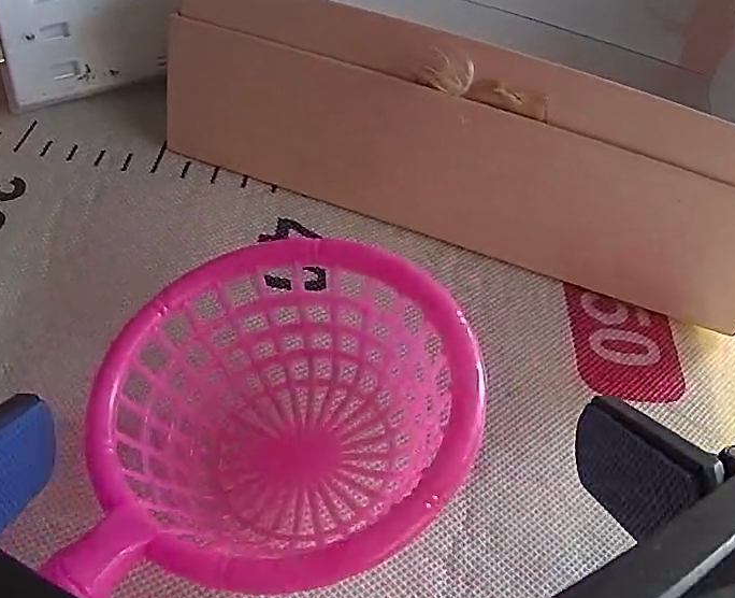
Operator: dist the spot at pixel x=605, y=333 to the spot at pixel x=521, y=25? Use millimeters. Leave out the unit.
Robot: 202
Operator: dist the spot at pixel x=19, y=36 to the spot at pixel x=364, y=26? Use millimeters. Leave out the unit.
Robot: 128
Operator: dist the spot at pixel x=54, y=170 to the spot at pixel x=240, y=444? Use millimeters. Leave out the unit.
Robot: 147
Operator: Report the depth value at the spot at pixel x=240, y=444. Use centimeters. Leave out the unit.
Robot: 14.3
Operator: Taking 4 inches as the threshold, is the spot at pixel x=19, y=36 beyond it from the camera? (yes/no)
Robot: yes
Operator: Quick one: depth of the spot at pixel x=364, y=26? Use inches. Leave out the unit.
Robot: 8.3
